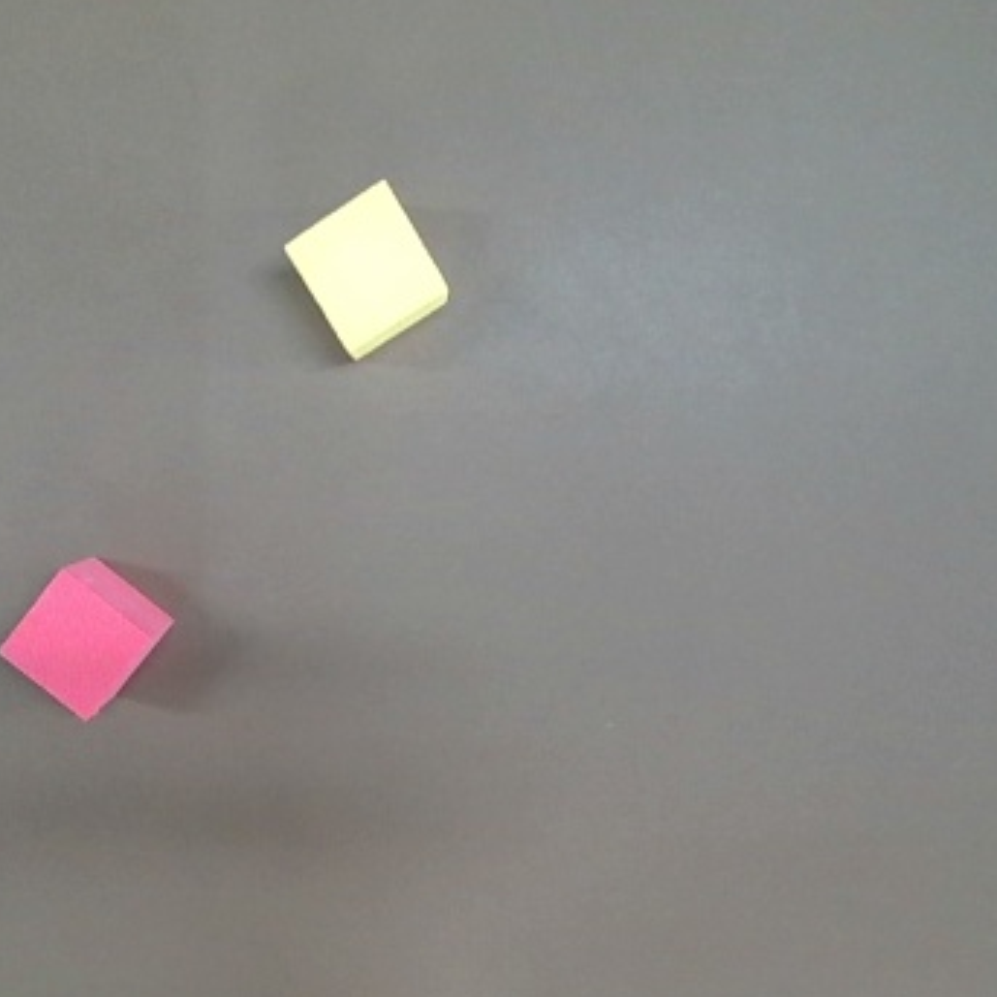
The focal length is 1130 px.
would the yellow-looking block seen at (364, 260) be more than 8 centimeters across No.
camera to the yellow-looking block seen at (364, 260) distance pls About 564 millimeters.
